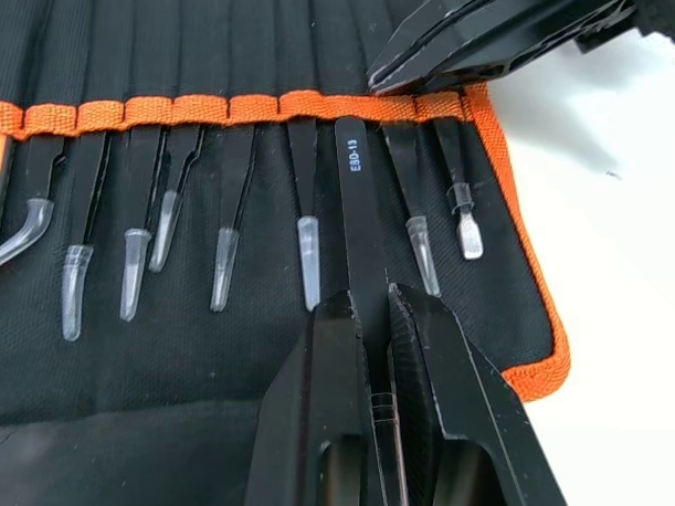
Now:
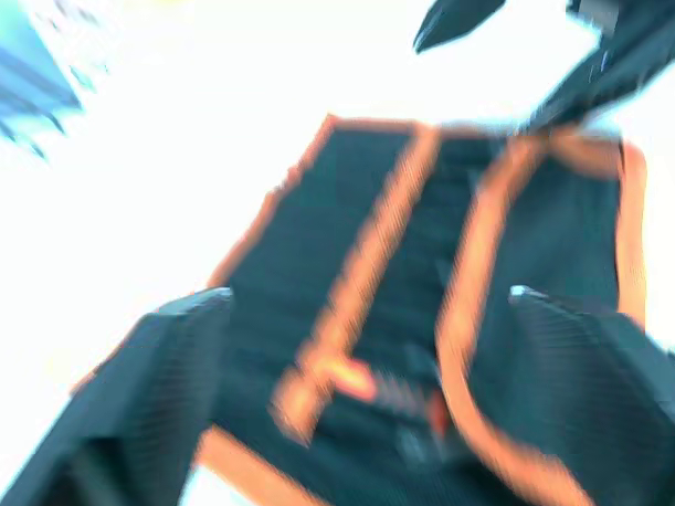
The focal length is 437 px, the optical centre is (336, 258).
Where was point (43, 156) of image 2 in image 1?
out of view
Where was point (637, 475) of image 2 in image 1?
on the gripper
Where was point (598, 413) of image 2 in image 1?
on the gripper
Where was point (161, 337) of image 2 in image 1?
on the gripper
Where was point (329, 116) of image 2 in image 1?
out of view
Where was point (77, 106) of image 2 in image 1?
out of view
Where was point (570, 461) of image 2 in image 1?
on the gripper
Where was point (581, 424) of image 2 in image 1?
on the gripper
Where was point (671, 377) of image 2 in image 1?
on the gripper
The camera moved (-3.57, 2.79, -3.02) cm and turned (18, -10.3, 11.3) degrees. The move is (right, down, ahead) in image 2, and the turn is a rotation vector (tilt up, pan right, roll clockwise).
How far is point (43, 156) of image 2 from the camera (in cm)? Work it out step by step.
Same point in image 1: out of view, so can't triangulate
Estimated depth ≈ 31.0 cm
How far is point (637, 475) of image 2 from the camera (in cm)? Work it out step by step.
Same point in image 1: it moves with the camera, so can't triangulate
Estimated depth ≈ 6.3 cm
